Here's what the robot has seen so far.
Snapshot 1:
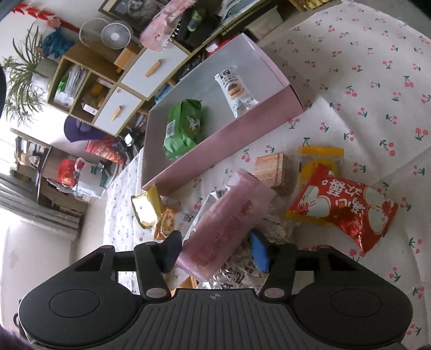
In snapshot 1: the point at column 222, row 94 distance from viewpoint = 31.6 cm.
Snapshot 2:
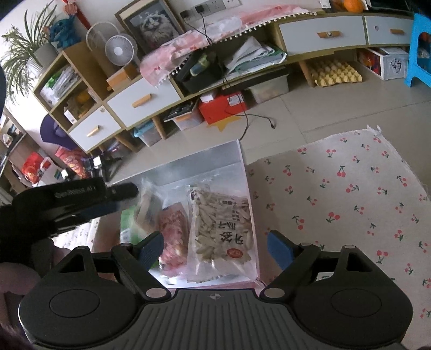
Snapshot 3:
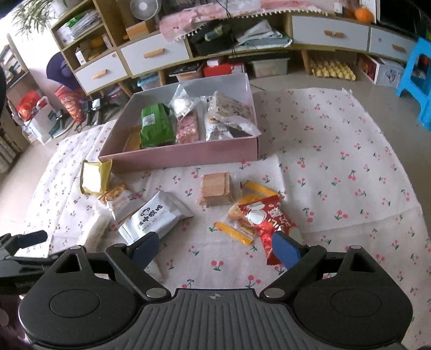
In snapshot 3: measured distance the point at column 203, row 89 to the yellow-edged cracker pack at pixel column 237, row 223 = 29.2 cm.
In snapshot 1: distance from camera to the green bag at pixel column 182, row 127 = 27.4 cm.
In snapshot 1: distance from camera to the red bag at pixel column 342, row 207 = 12.6 cm.
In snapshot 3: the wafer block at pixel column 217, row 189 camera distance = 23.9 cm.
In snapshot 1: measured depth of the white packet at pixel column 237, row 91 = 24.7 cm.
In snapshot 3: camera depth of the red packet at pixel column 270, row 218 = 20.2 cm.
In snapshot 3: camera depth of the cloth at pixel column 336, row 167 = 24.1 cm.
